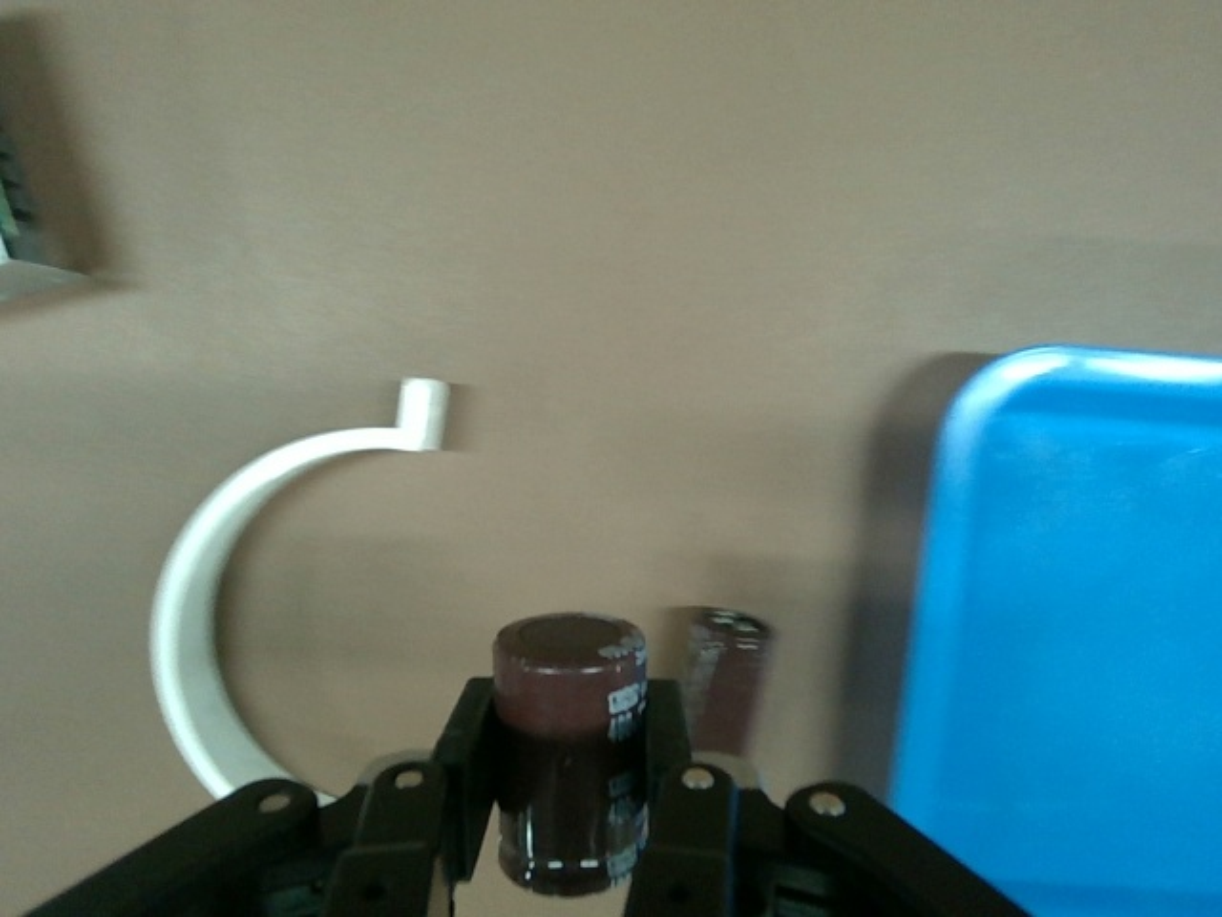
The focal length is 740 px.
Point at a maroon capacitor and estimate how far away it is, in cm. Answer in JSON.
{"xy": [728, 640], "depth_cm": 26.3}
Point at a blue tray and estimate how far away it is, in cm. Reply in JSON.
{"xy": [1058, 746], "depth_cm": 29.5}
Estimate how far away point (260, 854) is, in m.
0.101
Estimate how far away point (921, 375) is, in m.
0.279
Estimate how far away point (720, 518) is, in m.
0.285
